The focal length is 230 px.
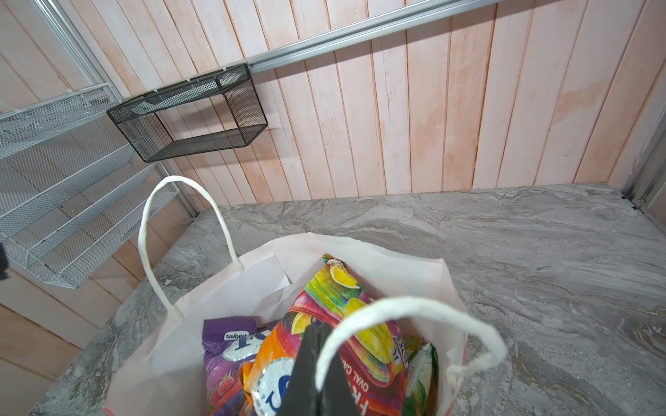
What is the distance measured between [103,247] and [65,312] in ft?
0.636

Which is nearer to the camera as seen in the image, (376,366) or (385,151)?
(376,366)

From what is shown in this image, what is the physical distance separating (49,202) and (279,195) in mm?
538

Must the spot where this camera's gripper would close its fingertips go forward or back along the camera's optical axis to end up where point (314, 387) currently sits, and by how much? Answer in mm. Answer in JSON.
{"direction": "back", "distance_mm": 31}

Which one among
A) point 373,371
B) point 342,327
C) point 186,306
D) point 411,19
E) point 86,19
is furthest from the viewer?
point 86,19

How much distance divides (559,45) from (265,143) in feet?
2.046

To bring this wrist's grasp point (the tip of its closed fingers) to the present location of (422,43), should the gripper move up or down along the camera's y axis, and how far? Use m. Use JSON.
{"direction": "up", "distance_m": 0.336}

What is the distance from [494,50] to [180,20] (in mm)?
651

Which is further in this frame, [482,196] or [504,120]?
[482,196]

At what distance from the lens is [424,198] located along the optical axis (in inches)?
23.37

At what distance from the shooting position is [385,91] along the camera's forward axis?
1.653 feet

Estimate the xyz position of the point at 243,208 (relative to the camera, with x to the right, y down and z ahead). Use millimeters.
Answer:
(-250, 15, 798)

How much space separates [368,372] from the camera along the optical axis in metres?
0.172

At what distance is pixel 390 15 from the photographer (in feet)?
1.277

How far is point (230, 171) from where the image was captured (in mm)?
750

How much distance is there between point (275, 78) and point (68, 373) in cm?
76.0

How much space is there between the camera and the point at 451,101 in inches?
18.96

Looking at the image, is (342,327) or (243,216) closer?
(342,327)

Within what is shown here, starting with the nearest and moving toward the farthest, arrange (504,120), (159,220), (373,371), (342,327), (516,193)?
(342,327), (373,371), (504,120), (516,193), (159,220)

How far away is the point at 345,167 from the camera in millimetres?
635

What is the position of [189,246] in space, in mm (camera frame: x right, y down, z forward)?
(-395, 123, 725)

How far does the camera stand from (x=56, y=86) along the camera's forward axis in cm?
57.2

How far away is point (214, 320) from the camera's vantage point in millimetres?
223

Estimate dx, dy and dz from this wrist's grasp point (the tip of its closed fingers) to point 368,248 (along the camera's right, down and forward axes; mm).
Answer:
(46, -14, 110)

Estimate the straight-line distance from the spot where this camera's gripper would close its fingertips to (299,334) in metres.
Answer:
0.088

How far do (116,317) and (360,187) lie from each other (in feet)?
2.301

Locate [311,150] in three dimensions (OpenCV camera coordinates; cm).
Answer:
(-1.4, -13.7, 63.4)
